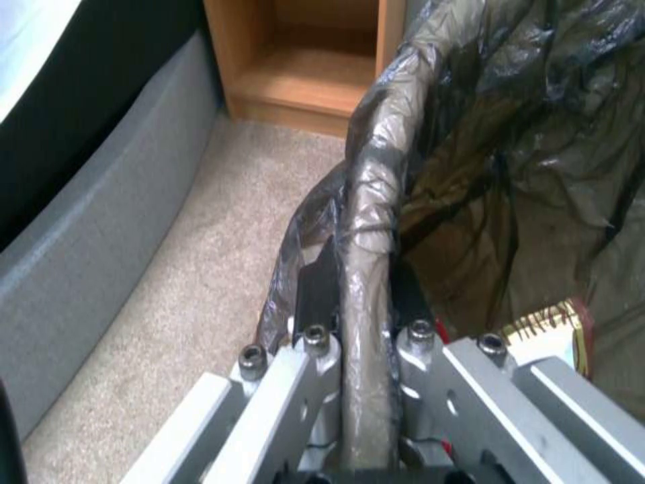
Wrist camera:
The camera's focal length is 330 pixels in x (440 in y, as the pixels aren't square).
### What's the 3D distance the spot at pixel column 343, row 103 to the spot at pixel column 189, row 342 in centimeters? Reply in plain English.
Straight-line distance, the spot at pixel column 343, row 103 to the spot at pixel column 189, row 342: 51.6 cm.

### How far is the spot at pixel column 335, row 35 from me, looking through this camera in centimeters? Use a full sentence.
Along the camera's viewing axis, the spot at pixel column 335, row 35 is 93.6 cm out.

### Distance of the spot at pixel column 422, row 115 relative to the spot at pixel column 169, row 159 in centimeters? Reply in plain English.
Straight-line distance, the spot at pixel column 169, row 159 to the spot at pixel column 422, row 115: 65.8 cm.

### The spot at pixel column 189, row 342 is how far from the camera in centimeters? Use a full sentence.
The spot at pixel column 189, row 342 lies at roughly 58.7 cm from the camera.

### What's the z-distance of the spot at pixel column 422, row 115 from the camera in centimeters? Use a full sentence.
Measured from the camera, the spot at pixel column 422, row 115 is 13.6 cm away.

